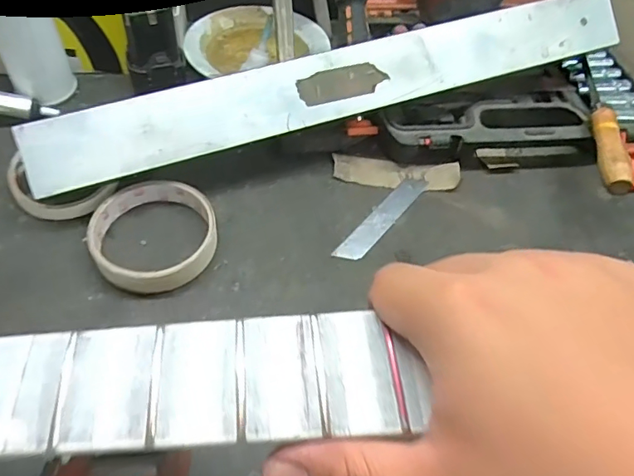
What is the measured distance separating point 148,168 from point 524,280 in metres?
0.262

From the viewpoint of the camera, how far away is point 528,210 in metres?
0.398

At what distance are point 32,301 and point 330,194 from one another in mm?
219

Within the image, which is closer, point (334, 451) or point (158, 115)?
point (334, 451)

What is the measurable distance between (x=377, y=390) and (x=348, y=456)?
0.026 metres

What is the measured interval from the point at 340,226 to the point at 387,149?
9.1 centimetres

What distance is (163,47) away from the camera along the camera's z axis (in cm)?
40.9

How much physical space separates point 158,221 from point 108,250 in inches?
1.62

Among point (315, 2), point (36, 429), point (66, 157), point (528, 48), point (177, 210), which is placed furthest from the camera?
point (315, 2)

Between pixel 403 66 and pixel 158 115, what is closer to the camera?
pixel 158 115

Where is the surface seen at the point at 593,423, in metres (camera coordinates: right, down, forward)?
(0.076, 0.051, 0.147)

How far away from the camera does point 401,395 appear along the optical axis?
7.43 inches

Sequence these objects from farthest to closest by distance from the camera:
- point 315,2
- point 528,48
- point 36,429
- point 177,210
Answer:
point 315,2 → point 528,48 → point 177,210 → point 36,429

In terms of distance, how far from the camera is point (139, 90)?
1.399 feet

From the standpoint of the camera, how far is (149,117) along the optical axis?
344mm

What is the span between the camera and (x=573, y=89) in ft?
1.511

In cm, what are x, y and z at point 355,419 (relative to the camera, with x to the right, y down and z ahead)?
(1.3, 6.4, 18.3)

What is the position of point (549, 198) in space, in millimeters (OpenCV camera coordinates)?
(181, -31, 404)

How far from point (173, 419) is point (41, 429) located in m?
0.045

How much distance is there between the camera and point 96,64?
447mm

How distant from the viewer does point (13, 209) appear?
353 mm

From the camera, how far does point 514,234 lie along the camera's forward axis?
1.258 feet

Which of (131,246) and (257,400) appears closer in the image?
(257,400)
